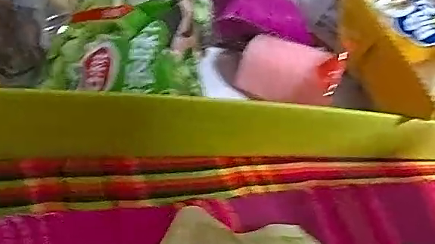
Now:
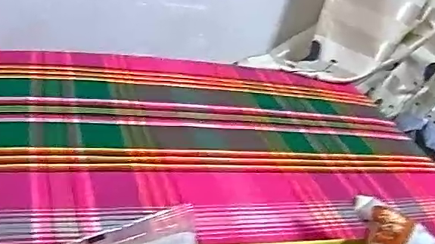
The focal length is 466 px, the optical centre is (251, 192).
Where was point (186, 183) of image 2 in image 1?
out of view
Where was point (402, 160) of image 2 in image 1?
out of view
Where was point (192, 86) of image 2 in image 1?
out of view
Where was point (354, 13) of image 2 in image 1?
out of view
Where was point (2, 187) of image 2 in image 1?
out of view
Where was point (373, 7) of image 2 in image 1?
out of view
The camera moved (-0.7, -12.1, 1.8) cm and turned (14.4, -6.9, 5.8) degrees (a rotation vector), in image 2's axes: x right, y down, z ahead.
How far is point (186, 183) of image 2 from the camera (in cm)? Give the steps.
Match in image 1: out of view, so can't triangulate
Depth by eye ≈ 34.1 cm
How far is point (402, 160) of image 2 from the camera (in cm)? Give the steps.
Match in image 1: out of view, so can't triangulate
Depth by eye ≈ 49.0 cm
